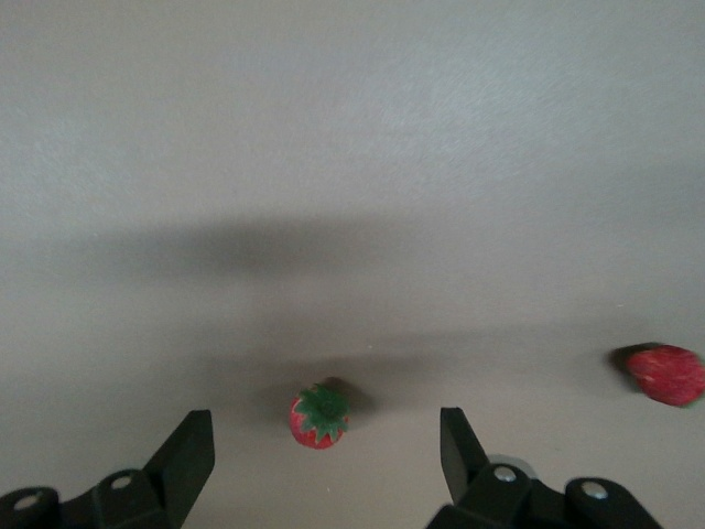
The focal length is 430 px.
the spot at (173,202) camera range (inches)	8.7
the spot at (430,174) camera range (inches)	8.5
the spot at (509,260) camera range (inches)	8.8
